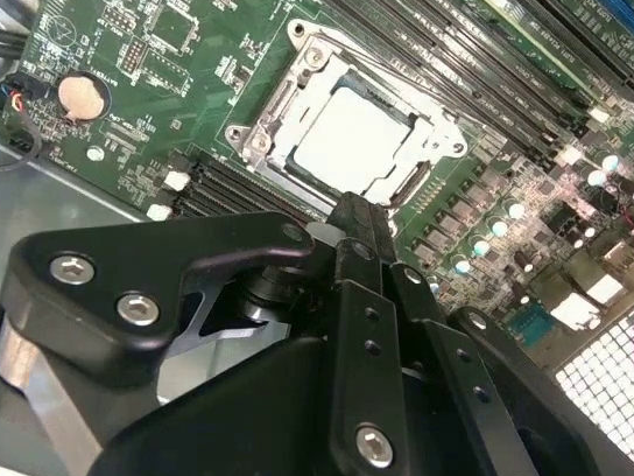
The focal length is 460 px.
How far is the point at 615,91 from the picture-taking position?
0.708ft

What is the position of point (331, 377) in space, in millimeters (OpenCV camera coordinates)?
(2, 22, 74)

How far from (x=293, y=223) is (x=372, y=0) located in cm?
12.9

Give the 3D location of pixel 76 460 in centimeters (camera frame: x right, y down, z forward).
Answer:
(-3.4, 3.2, 6.5)

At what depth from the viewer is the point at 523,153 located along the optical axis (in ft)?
0.75

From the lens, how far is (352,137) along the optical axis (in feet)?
0.72

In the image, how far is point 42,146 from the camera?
0.750 ft

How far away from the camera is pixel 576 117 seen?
21.5 centimetres

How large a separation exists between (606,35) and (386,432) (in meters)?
0.22

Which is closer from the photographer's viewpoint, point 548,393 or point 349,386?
point 349,386

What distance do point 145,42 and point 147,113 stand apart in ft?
0.10

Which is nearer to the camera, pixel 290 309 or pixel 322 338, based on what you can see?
pixel 322 338

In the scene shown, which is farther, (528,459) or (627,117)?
(627,117)

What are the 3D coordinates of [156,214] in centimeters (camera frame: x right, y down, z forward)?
(-7.8, -1.2, 22.6)

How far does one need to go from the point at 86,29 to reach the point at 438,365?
0.676 feet

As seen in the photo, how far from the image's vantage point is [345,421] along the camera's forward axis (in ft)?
0.21

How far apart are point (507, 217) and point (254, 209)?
136 millimetres

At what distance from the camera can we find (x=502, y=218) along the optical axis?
0.24 meters

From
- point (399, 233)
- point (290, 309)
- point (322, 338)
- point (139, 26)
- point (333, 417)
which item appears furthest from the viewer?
point (399, 233)

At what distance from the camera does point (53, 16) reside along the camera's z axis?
0.20 metres

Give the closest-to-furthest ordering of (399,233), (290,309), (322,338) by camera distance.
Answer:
(322,338) < (290,309) < (399,233)

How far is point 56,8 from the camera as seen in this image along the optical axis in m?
0.20

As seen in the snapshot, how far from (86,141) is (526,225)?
9.16 inches
